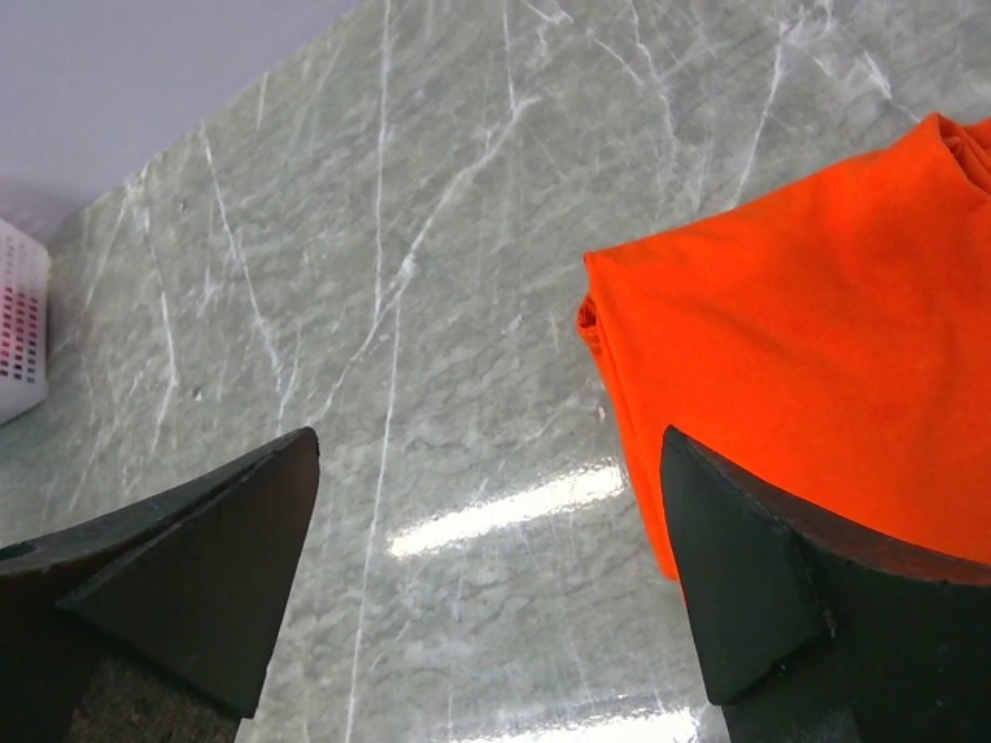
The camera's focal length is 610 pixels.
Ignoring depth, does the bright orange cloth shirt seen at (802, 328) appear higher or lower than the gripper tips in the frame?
higher
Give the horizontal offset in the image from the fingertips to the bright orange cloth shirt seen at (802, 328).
14.4 cm to the right
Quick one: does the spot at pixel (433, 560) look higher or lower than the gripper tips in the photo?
lower
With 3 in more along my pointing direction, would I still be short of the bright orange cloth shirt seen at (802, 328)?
yes
